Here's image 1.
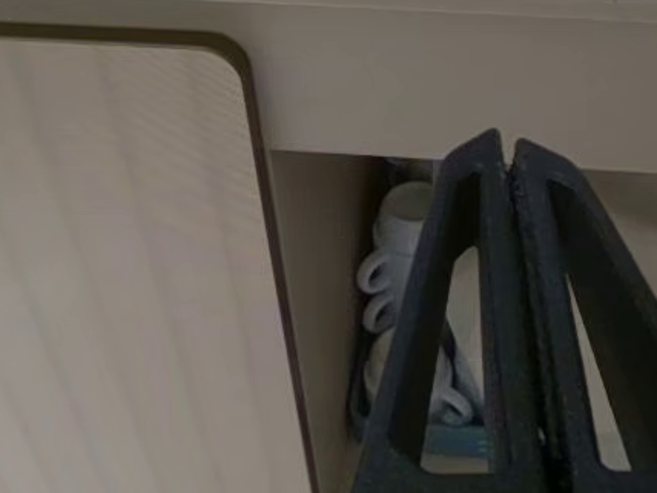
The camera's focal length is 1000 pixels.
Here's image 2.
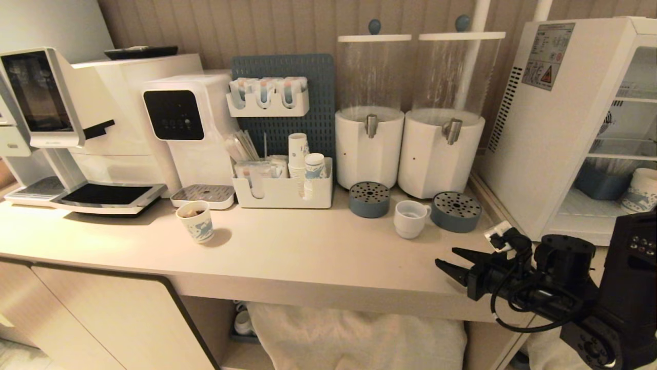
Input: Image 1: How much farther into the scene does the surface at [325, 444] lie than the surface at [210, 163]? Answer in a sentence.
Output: The surface at [325, 444] is more remote from the camera than the surface at [210, 163] by 23.1cm.
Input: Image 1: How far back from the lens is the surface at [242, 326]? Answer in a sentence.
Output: The picture puts the surface at [242, 326] at a depth of 61.5cm.
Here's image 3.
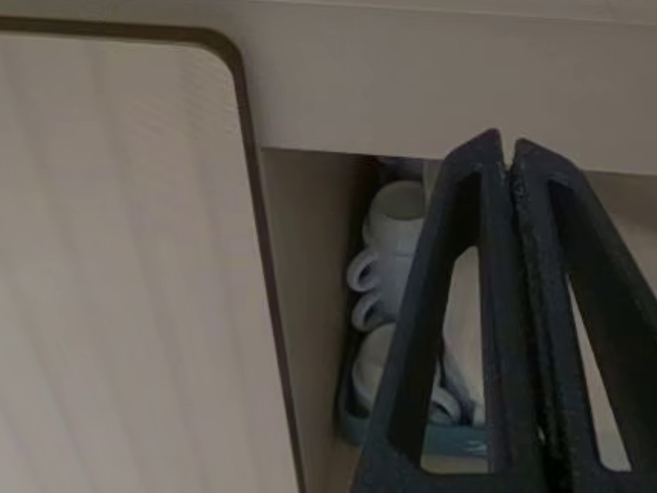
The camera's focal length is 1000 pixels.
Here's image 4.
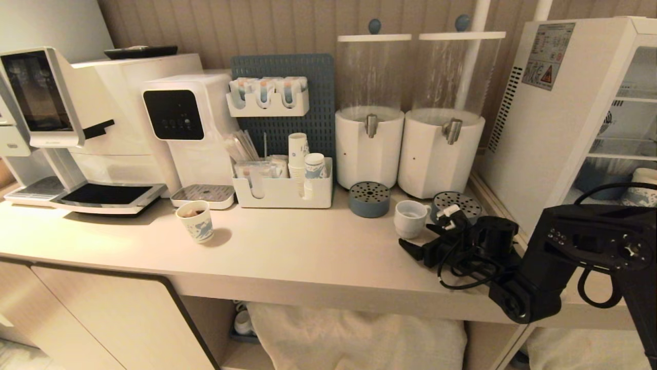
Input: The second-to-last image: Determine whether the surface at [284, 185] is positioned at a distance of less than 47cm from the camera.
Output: No.
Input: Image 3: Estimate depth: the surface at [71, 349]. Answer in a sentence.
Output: The picture puts the surface at [71, 349] at a depth of 66.3cm.
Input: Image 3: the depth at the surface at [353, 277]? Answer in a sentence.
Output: The surface at [353, 277] has a depth from the camera of 83.7cm.
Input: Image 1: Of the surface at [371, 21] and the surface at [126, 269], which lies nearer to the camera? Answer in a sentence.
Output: Of the surface at [371, 21] and the surface at [126, 269], the one in front from the camera's view is the surface at [371, 21].
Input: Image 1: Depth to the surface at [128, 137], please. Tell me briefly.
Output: The surface at [128, 137] lies at roughly 52.6cm from the camera.
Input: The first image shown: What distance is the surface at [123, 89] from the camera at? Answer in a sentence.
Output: The range from the camera to the surface at [123, 89] is 50.5cm.
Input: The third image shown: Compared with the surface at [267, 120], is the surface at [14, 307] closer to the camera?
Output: No.
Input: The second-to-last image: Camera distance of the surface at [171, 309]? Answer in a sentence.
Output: The distance from the camera to the surface at [171, 309] comes out to 61.7cm.
